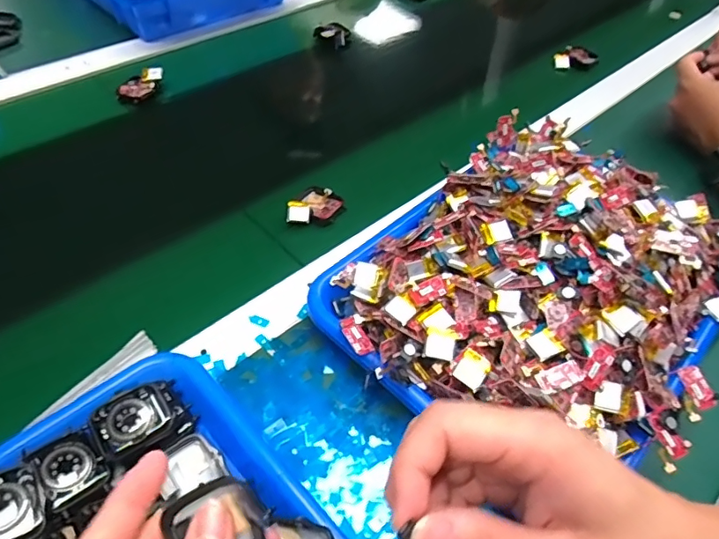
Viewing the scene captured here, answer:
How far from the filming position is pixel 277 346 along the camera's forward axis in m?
0.395

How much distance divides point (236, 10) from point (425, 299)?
0.555 metres

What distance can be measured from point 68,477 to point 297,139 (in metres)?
1.125

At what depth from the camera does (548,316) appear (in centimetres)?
34.3

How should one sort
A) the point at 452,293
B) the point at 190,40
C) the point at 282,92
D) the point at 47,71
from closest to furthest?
1. the point at 452,293
2. the point at 47,71
3. the point at 190,40
4. the point at 282,92

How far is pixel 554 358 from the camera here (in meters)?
0.327

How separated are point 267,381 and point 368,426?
0.080 metres

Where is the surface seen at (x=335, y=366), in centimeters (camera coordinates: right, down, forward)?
(-1.8, 7.3, 38.8)

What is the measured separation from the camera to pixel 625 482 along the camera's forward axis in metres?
0.186

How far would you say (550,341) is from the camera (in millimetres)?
328

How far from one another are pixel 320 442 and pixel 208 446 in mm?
71

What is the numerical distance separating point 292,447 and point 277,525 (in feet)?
0.191

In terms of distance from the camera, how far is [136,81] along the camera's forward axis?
1.975 feet

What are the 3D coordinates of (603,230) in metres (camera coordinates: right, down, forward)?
(0.176, -0.028, 0.361)

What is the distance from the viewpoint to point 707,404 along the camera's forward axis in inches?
13.23

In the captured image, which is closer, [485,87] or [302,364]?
[302,364]

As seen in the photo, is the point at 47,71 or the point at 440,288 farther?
the point at 47,71

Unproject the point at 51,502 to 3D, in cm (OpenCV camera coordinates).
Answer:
(-16.6, 12.6, 29.1)

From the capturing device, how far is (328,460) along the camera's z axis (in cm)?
34.1

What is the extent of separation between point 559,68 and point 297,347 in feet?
1.801

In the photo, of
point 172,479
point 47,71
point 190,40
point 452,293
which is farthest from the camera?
point 190,40

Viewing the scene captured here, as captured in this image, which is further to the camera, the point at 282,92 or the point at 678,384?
the point at 282,92

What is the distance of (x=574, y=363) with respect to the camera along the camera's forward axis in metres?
0.318
